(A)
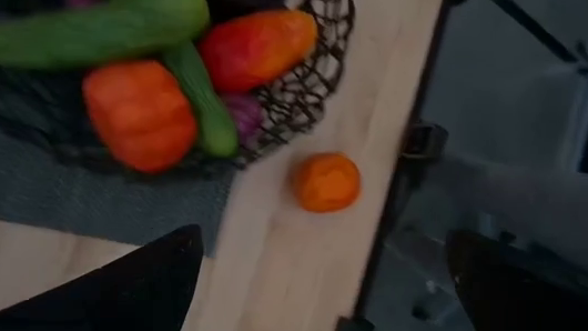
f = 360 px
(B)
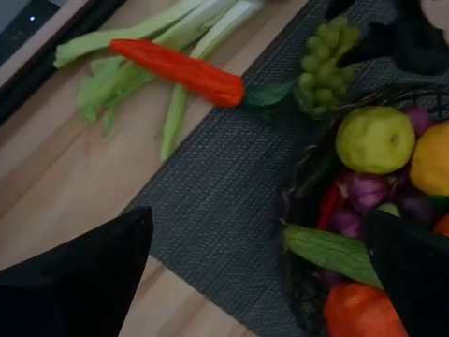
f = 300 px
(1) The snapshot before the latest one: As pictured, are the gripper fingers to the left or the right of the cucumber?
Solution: Right.
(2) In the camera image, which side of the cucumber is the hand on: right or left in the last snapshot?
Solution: Left.
